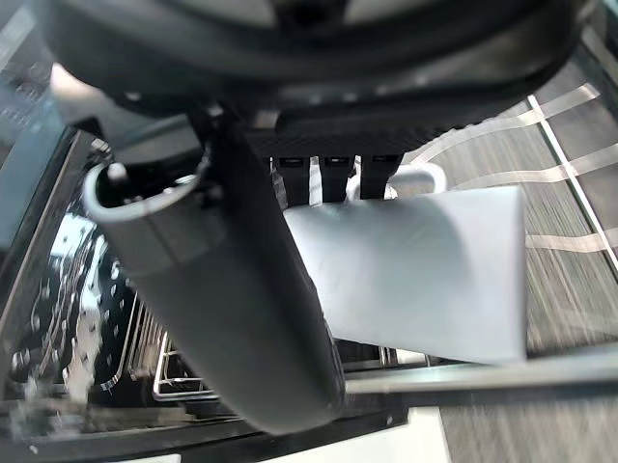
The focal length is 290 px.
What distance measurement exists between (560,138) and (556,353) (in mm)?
598

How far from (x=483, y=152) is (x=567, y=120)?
0.459 feet

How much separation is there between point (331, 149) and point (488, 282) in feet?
0.23

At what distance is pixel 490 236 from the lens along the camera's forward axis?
0.10 meters

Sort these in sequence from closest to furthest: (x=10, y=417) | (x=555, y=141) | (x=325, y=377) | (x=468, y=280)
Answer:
(x=325, y=377) → (x=468, y=280) → (x=10, y=417) → (x=555, y=141)

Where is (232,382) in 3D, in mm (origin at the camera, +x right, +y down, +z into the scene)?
(-18, 33, 65)

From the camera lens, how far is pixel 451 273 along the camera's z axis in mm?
102

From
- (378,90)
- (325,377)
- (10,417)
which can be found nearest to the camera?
(378,90)

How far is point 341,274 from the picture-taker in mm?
118

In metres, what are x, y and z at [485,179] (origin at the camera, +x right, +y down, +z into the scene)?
(0.345, -0.114, 0.586)

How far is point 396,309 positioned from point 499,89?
8.0cm

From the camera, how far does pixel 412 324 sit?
0.351ft

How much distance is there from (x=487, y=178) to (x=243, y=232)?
64.8 cm

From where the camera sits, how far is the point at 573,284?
442 millimetres

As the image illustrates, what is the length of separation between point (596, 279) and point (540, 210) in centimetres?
13.4

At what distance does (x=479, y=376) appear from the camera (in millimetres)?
91

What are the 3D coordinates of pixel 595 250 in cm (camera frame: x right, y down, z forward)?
(42.4, 2.1, 43.3)

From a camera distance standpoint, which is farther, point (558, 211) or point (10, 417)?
point (558, 211)

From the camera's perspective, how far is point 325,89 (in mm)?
51

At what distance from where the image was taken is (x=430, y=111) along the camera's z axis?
56 millimetres

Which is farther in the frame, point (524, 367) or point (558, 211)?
point (558, 211)

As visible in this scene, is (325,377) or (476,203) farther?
(476,203)

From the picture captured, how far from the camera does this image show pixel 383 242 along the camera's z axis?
0.11 meters
